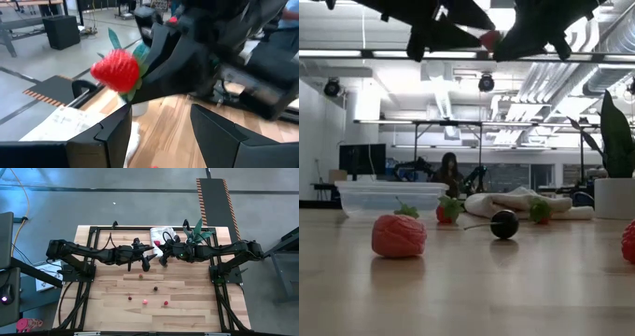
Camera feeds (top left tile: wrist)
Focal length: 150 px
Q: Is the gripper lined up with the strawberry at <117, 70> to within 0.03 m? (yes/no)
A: no
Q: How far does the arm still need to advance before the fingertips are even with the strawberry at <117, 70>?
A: 0.9 cm
